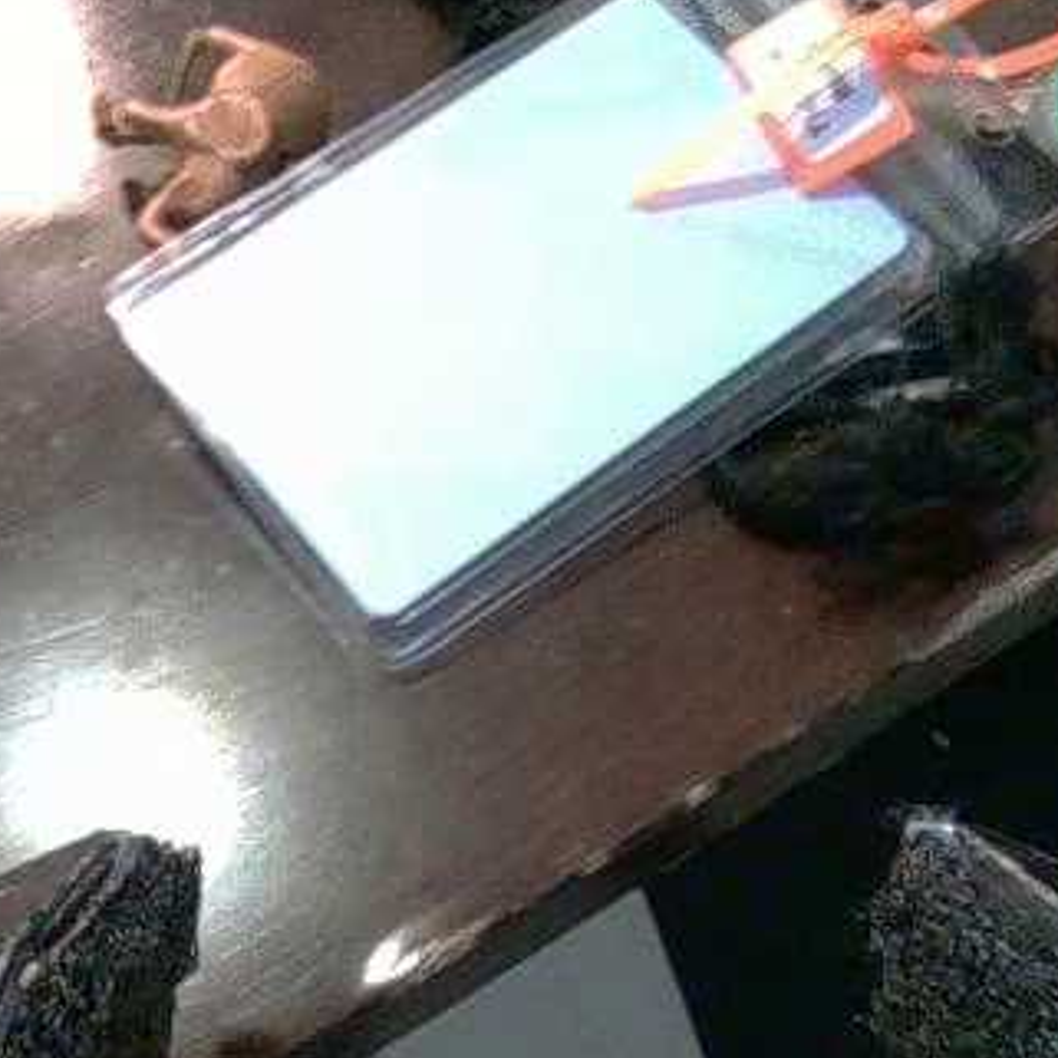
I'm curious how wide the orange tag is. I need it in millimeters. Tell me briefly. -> Looks like 16 millimetres.
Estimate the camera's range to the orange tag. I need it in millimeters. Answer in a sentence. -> I'd say 170 millimetres.
